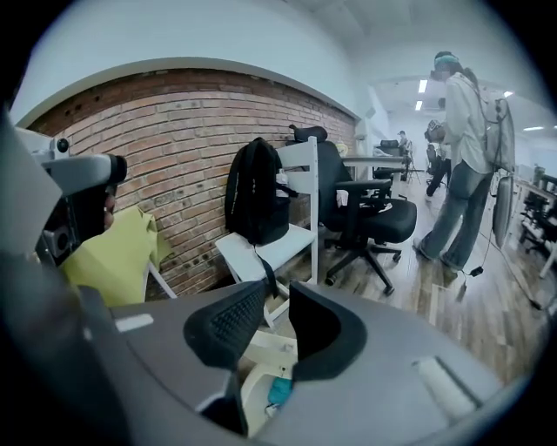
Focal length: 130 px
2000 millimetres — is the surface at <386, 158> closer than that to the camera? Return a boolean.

true

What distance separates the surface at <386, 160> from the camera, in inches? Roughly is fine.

It's roughly 30 inches from the lens.

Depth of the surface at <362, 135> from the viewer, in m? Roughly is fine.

Around 1.29 metres.

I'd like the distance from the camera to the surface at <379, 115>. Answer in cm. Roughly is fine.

261 centimetres from the camera.

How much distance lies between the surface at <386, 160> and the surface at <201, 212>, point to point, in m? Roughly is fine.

That's roughly 1.29 metres.

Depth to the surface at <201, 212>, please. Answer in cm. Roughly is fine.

The surface at <201, 212> sits about 68 centimetres away.

